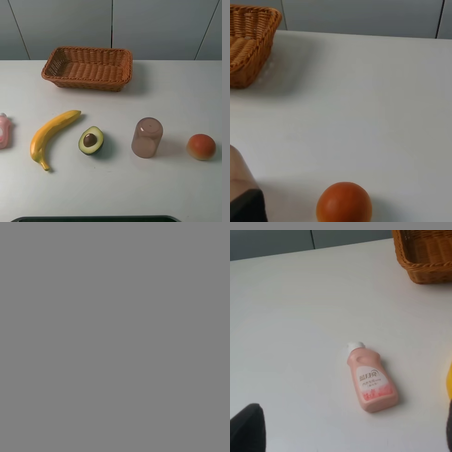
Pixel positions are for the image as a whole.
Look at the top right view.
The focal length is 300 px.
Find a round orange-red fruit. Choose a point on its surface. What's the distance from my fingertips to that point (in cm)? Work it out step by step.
Where the fingertips would meet: pixel (383, 199), depth: about 12.0 cm
Round orange-red fruit: pixel (344, 207), depth: about 33.1 cm
Forward = object depth - fingertip depth = 33.1 - 12.0 = 21.1 cm
Right of the fingertips: about -3.4 cm
Down from the fingertips: about 6.4 cm
Total distance = sqrt(forward^2 + right^2 + down^2) = sqrt(21.1^2 + (-3.4)^2 + 6.4^2) = 22.3 cm
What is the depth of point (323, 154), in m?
0.45
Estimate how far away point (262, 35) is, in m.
0.53
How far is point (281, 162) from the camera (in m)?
0.44
